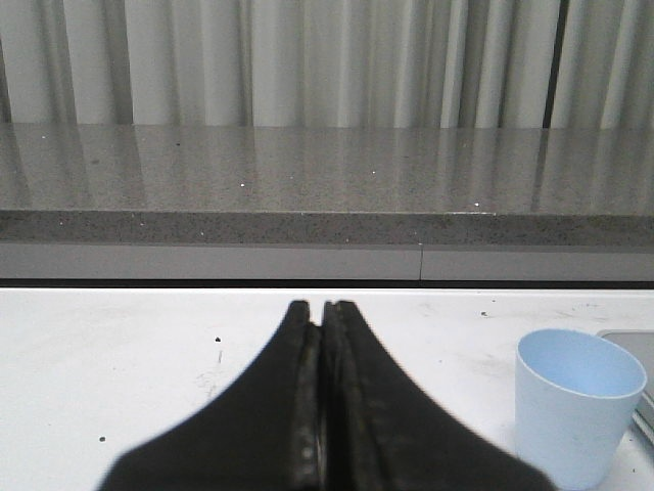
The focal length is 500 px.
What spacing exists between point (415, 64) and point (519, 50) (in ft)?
0.798

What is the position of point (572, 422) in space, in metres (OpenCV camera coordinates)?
(0.149, 0.121, 0.306)

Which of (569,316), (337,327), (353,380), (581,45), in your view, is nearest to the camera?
(353,380)

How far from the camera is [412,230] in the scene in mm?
575

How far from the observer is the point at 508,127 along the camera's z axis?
118.0 centimetres

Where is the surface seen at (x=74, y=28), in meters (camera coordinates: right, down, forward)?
(-0.509, -0.390, 1.015)

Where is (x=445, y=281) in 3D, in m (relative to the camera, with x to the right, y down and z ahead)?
(0.142, 0.072, 0.608)

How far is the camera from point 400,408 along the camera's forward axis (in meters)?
0.075

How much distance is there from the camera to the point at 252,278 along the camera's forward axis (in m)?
0.604

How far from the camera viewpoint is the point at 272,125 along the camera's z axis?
3.710 feet

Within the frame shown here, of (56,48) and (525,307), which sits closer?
(525,307)

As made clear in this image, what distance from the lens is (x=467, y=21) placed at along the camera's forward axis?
103.7cm

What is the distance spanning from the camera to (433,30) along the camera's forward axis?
1029 mm

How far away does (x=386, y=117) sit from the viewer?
1.084m

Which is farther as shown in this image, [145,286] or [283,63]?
[283,63]

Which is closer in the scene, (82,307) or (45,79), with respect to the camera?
(82,307)

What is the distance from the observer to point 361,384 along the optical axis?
0.082 metres

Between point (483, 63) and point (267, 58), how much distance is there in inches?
18.00

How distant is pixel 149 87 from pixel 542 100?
858 millimetres

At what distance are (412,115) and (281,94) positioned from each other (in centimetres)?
28.7

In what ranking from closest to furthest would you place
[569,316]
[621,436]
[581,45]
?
[621,436] < [569,316] < [581,45]

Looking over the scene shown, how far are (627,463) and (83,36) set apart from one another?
1.116 m

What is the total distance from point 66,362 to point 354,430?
0.461 metres
